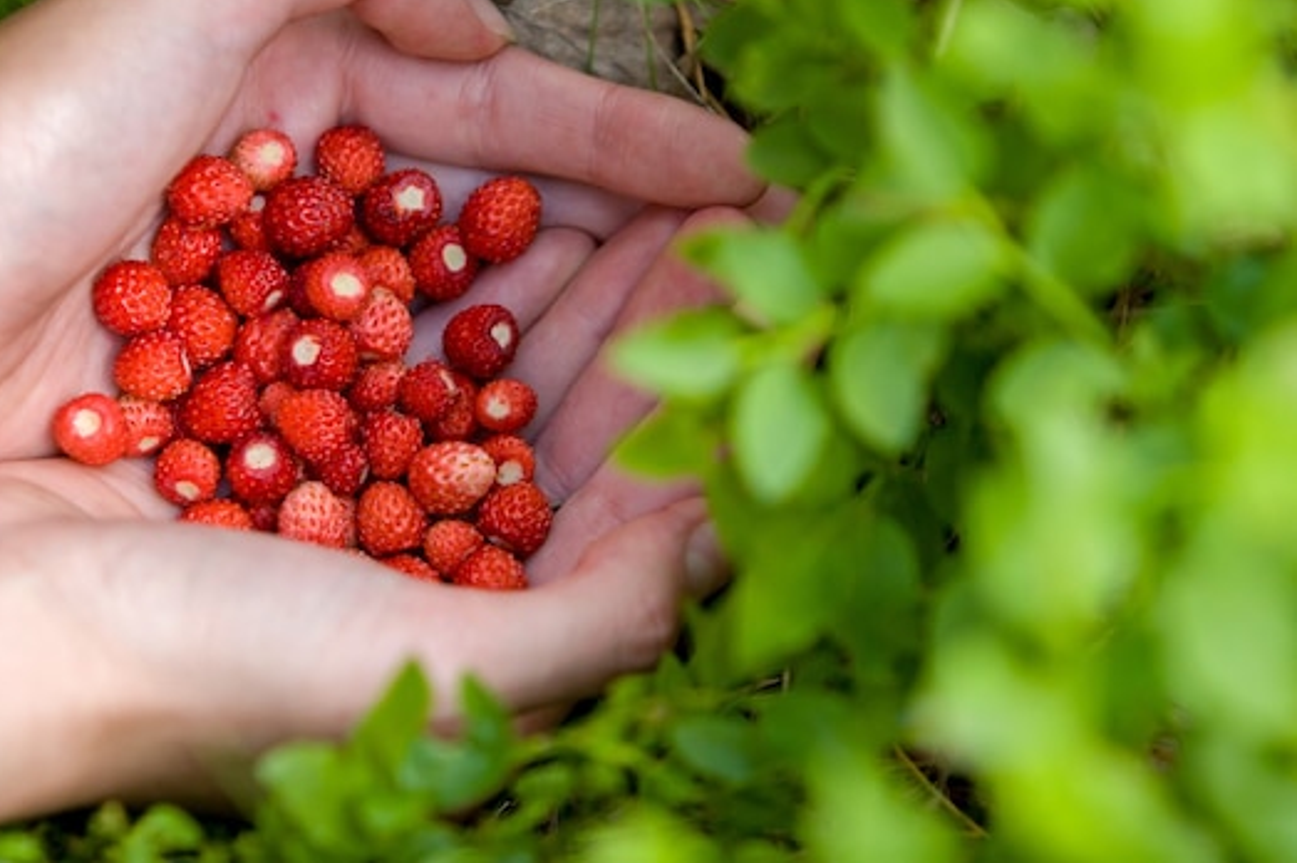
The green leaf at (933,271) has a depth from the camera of 18 inches.
